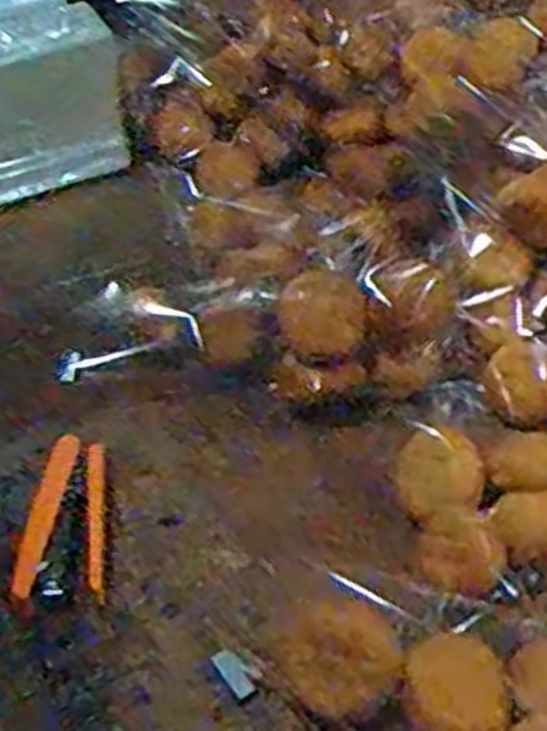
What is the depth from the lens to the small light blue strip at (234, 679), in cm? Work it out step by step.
Opposite edges: (218, 651), (252, 697)
True span parallel to the image plane ≈ 2.7 cm
Span in pixels = √((252 − 218)² + (697 − 651)²) = 57 px
Focal length ≈ 1010 px
Distance from the camera = focal length × true span / span in pixels = 1010 × 2.7 / 57 = 47.8 cm
